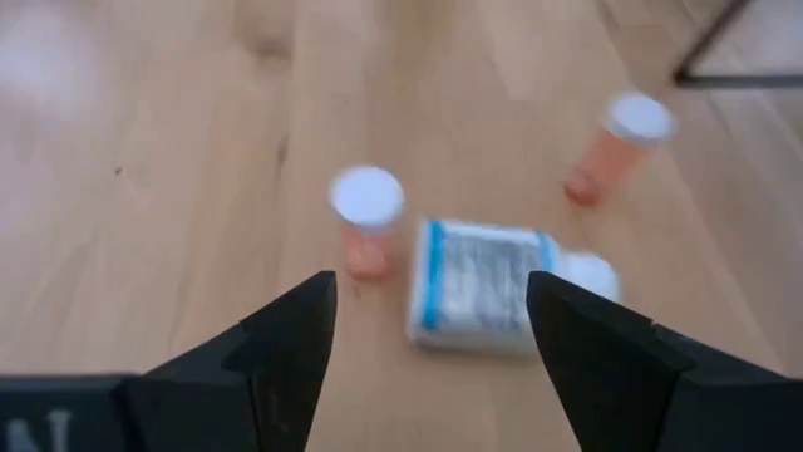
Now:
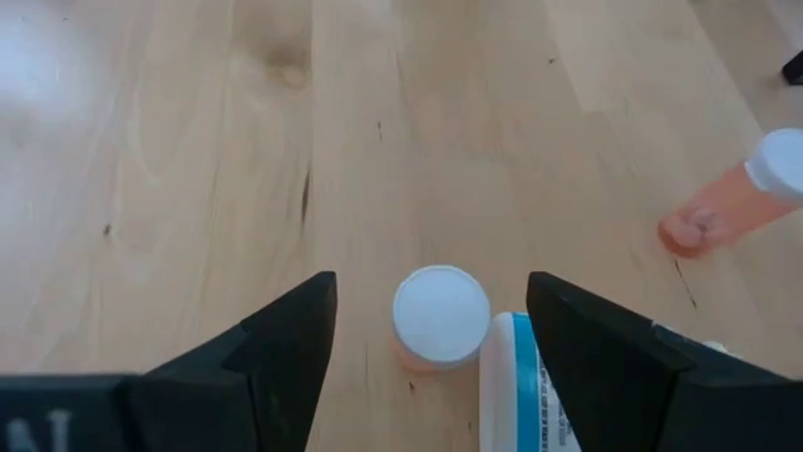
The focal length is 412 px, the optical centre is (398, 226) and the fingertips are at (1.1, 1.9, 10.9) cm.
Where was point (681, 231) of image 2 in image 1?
[577, 183]
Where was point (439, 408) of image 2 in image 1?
[377, 314]
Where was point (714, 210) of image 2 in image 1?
[596, 163]
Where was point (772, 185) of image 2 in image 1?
[624, 134]
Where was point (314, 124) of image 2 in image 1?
[293, 100]
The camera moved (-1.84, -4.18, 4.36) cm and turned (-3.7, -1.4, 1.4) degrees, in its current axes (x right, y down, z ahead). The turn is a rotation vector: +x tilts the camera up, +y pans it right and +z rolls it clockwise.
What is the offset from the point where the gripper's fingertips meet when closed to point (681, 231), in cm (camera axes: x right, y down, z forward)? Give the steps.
Same point in image 1: (577, 183)
Lens distortion: small
Corrected for the turn = (577, 183) rotated by (3.7, 1.4, -1.4) degrees = (589, 151)
Parallax in x = 589 - 681 = -92 px
Pixels from centre = 589 - 398 = 191 px
Depth = (focal length × move right - pixels from centre × move ahead) / parallax = (412 × (-1.84) - 191 × 4.36) / (-92) = (-758.08 - 832.76) / (-92) = -1590.84 / (-92) = 17.3 cm
Right of the camera ≈ 12.1 cm
Down from the camera ≈ 0.2 cm
From the fingertips = (right, down, depth) - fingertips = (12.1, 0.2, 17.3) - (1.1, 1.9, 10.9) = (11.0, -1.7, 6.4) cm
Between the fingers? no
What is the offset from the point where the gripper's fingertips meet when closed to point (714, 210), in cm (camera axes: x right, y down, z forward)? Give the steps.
Same point in image 1: (596, 163)
Lens distortion: small
Corrected for the turn = (596, 163) rotated by (3.7, 1.4, -1.4) degrees = (609, 129)
Parallax in x = 609 - 714 = -105 px
Pixels from centre = 609 - 398 = 211 px
Depth = (focal length × move right - pixels from centre × move ahead) / parallax = (412 × (-1.84) - 211 × 4.36) / (-105) = (-758.08 - 919.96) / (-105) = -1678.04 / (-105) = 16.0 cm
Right of the camera ≈ 12.5 cm
Down from the camera ≈ -0.6 cm
From the fingertips = (right, down, depth) - fingertips = (12.5, -0.6, 16.0) - (1.1, 1.9, 10.9) = (11.4, -2.5, 5.1) cm
Between the fingers? no
